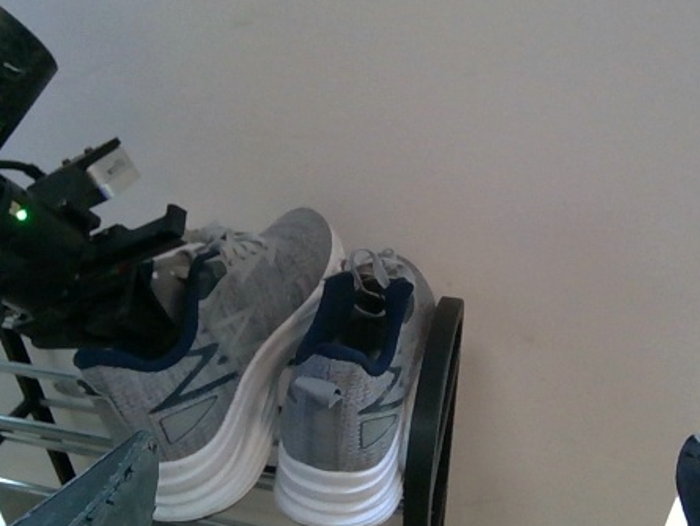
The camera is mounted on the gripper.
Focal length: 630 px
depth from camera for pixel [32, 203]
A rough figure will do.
12 in

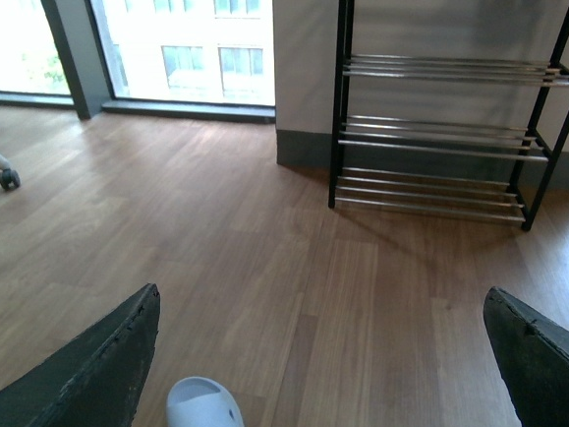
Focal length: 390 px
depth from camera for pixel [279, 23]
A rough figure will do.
43 in

